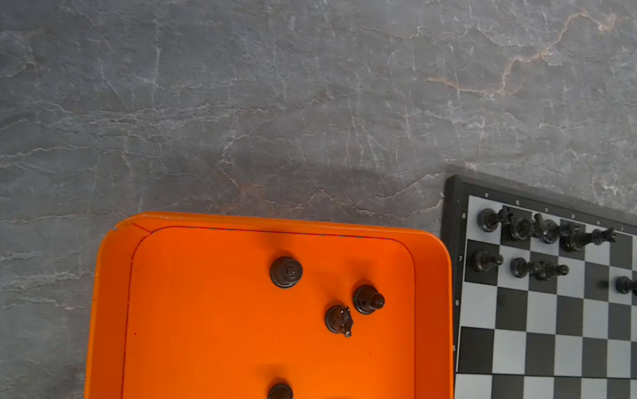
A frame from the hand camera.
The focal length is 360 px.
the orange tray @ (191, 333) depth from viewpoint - 22.9 centimeters
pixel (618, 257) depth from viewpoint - 28.6 centimeters
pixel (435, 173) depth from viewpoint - 28.3 centimeters
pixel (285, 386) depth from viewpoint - 22.7 centimeters
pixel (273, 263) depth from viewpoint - 23.7 centimeters
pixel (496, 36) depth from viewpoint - 32.1 centimeters
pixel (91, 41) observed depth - 25.6 centimeters
